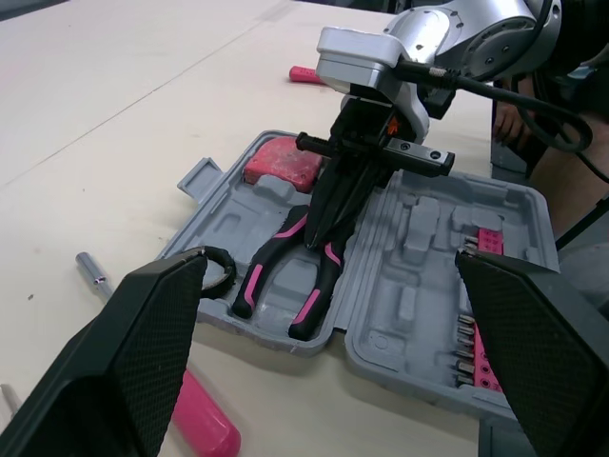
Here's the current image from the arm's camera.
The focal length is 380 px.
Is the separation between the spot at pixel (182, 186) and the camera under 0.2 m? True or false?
false

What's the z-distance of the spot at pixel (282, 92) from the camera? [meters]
0.473 m

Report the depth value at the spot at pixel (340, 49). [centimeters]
19.3 cm

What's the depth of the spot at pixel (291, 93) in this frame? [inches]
18.5 in

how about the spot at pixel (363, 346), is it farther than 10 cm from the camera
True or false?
true

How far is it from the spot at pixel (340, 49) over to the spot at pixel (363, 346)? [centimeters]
15.9 cm

